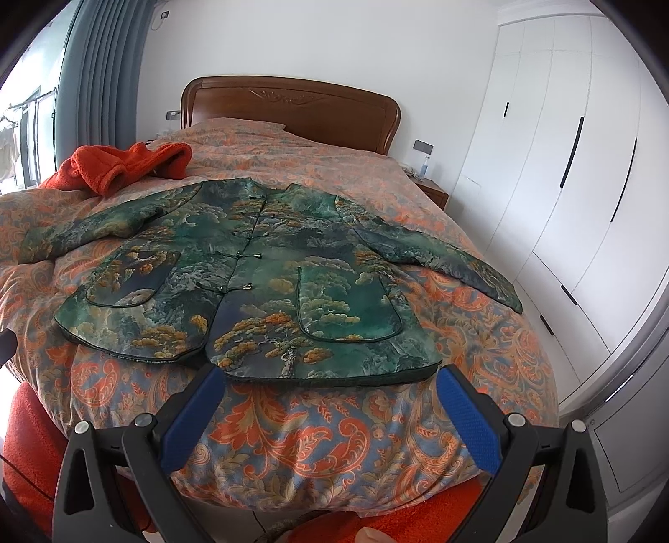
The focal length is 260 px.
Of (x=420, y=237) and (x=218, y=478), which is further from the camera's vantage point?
(x=420, y=237)

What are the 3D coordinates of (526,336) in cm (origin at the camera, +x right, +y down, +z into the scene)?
(38.6, 9.6, 39.3)

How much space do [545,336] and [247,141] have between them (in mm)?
2046

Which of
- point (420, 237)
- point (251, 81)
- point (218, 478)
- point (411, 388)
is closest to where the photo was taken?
point (218, 478)

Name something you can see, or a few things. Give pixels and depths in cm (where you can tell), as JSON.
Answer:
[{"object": "green padded jacket", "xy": [259, 284], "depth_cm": 34.8}, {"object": "orange fleece garment", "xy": [121, 167]}, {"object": "orange paisley quilt", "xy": [335, 430], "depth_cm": 23.9}, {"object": "wooden headboard", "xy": [293, 105], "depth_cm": 154.4}]

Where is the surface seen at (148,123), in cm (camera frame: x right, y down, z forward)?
(-166.6, -151.4, 154.3)

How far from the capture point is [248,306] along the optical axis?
1.021 ft

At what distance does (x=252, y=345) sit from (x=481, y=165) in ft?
6.958

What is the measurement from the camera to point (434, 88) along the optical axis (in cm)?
142.7

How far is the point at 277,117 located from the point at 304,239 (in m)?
1.657

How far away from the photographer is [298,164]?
41.70 inches

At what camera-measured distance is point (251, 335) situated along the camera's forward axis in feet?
0.910

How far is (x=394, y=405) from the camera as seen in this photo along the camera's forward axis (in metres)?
0.270

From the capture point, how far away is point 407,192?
1.009m

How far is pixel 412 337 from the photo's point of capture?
1.032 ft

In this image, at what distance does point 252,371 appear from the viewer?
24.6 cm

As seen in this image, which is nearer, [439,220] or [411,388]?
[411,388]

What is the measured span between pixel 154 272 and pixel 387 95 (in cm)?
198.2
